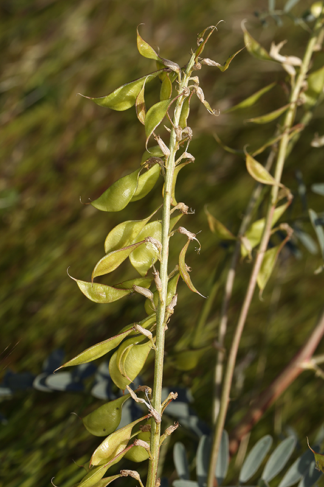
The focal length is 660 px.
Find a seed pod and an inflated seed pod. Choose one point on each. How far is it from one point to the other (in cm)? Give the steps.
Seed pod: at (124, 94), depth ≈ 23.1 cm
Inflated seed pod: at (113, 444), depth ≈ 22.7 cm
Offset across the image ≈ 12.1 cm
Depth offset = 23.1 - 22.7 = 0.4 cm
Total distance = √(offset across the image² + depth offset²) = √(12.1² + 0.4²) = 12.1 cm
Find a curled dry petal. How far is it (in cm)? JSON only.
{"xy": [282, 57], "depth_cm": 29.0}
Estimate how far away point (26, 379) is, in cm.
34.5
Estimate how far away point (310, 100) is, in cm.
30.7
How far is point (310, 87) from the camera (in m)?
0.305
